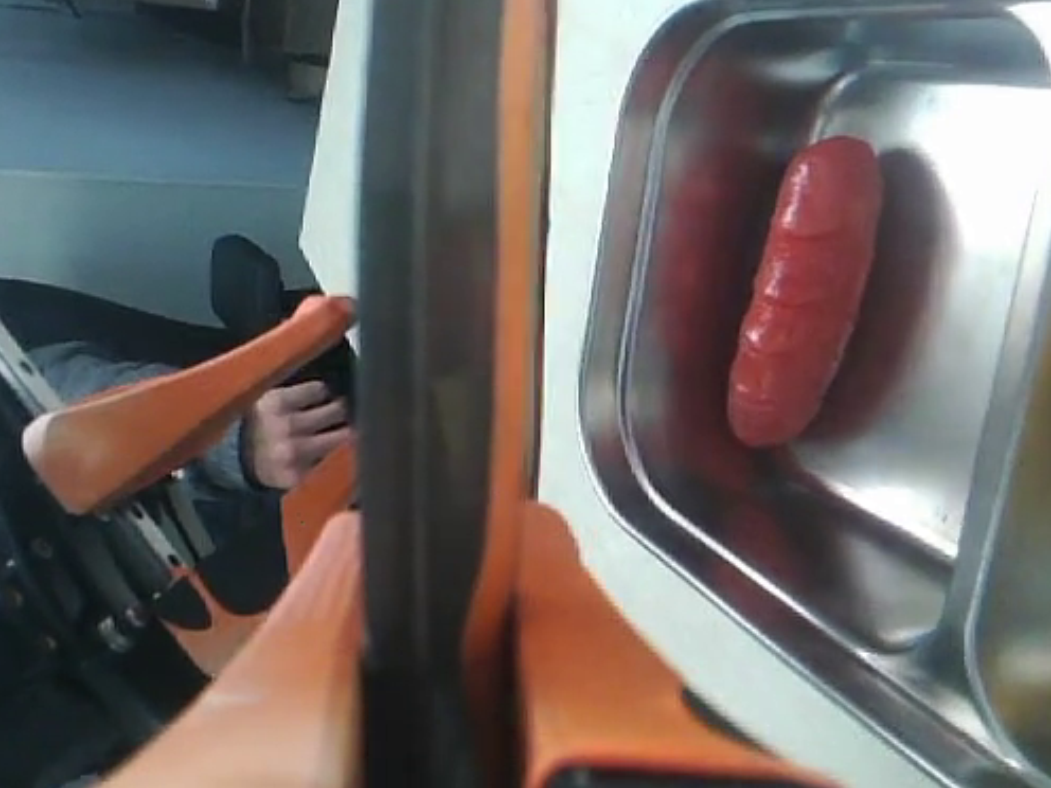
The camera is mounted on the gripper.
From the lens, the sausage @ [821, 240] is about 28.2cm away.
